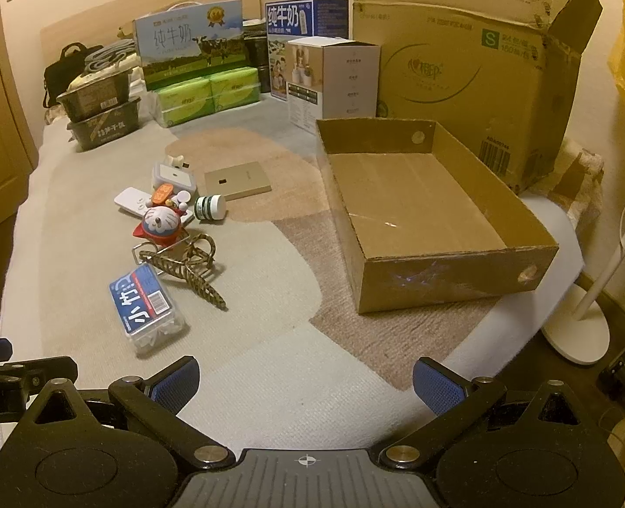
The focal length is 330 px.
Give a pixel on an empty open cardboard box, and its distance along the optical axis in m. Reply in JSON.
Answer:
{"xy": [430, 215], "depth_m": 0.406}

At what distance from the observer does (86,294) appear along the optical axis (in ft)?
1.026

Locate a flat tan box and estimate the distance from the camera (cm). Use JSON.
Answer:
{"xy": [237, 181], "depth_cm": 46.0}

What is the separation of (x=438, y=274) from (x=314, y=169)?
0.966 ft

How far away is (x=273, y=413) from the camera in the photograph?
0.734 ft

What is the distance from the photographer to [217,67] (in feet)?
2.380

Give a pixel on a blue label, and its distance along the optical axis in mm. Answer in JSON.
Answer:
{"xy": [146, 305], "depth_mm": 264}

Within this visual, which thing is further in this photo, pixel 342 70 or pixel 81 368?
pixel 342 70

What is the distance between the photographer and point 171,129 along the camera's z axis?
681mm

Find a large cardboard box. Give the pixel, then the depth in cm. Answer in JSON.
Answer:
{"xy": [460, 65], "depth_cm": 41.4}

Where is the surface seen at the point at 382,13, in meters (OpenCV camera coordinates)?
(0.130, -0.448, 0.477)

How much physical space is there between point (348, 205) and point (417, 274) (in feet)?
0.600

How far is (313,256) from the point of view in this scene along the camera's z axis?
353mm

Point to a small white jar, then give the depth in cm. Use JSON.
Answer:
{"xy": [210, 207], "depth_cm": 38.4}

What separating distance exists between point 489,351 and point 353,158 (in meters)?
0.367

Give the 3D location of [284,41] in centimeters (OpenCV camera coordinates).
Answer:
(-6.4, -51.7, 67.2)

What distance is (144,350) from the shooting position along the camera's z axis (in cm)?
26.3

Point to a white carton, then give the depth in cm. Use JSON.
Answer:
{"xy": [333, 82], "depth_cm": 52.5}

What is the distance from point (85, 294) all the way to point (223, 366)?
0.207 metres

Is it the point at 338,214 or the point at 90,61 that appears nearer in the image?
the point at 338,214

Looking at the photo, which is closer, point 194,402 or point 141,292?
point 194,402

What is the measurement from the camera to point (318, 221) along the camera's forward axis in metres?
0.399

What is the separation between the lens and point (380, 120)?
1.650 ft
